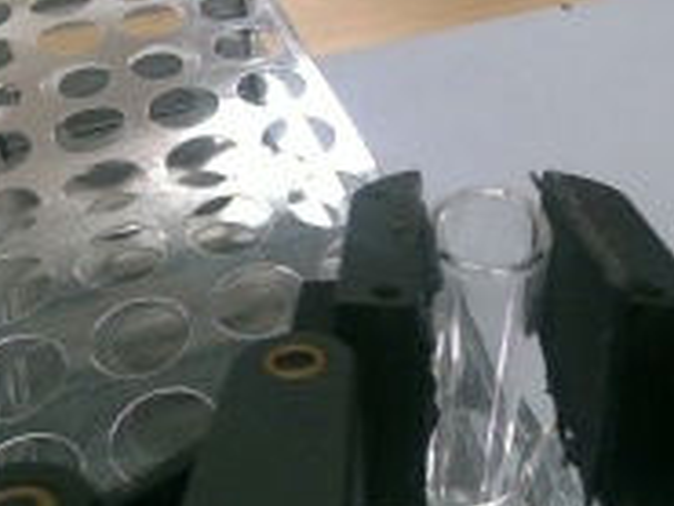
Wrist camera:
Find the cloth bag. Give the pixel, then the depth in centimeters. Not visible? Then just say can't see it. can't see it
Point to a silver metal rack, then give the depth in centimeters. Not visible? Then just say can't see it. (x=81, y=158), 19.6 cm
